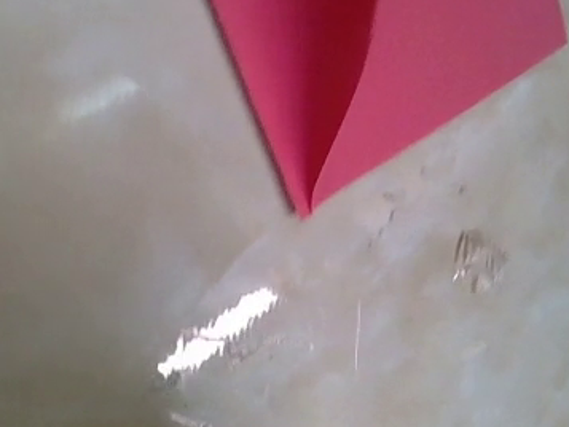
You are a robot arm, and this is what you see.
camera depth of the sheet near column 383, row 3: 128 mm
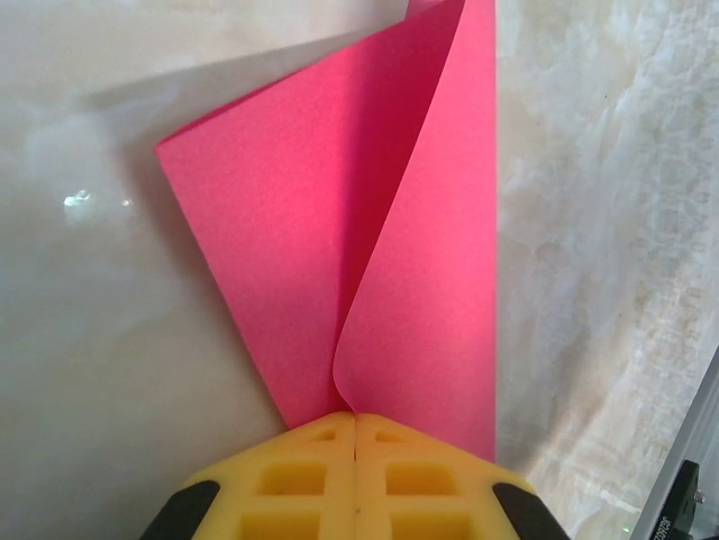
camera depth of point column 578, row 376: 185 mm
